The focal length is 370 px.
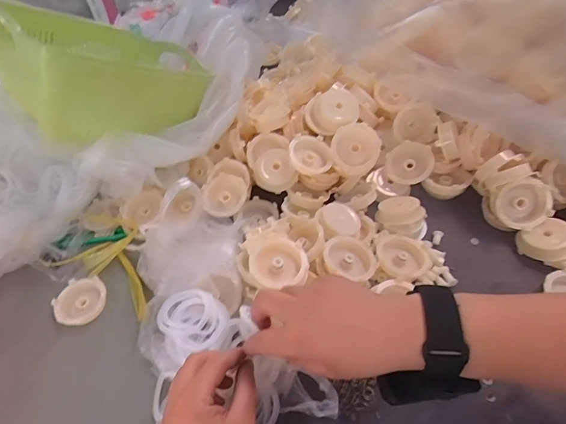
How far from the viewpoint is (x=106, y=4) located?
870 mm

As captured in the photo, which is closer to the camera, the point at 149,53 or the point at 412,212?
the point at 412,212

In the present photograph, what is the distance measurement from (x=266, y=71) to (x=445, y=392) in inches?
23.40

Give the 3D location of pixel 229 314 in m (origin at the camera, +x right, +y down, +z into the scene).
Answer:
(-0.057, 0.109, 0.394)

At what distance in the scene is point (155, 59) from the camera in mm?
591

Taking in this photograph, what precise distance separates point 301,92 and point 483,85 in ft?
0.778

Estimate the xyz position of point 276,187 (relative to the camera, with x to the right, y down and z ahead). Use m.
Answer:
(-0.009, -0.032, 0.481)

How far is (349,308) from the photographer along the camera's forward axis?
271 millimetres

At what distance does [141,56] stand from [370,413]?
1.931 ft

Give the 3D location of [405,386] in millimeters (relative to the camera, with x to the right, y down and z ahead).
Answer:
(91, 130, 281)

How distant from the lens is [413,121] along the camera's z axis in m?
0.509

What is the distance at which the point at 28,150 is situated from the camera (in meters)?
0.507

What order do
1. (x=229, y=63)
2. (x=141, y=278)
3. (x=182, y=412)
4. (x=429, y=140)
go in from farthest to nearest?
(x=229, y=63) → (x=429, y=140) → (x=141, y=278) → (x=182, y=412)

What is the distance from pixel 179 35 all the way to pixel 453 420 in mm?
756

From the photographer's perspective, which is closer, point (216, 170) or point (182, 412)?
point (182, 412)

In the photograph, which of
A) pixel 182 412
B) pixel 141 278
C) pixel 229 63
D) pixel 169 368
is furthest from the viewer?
pixel 229 63

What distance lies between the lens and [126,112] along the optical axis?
534 millimetres

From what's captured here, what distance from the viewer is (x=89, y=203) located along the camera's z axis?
0.506m

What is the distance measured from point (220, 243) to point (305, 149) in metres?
0.170

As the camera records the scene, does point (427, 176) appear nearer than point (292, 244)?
No

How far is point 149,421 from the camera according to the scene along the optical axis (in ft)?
1.144

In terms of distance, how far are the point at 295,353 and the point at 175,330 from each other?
0.157m

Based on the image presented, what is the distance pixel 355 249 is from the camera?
0.423 m
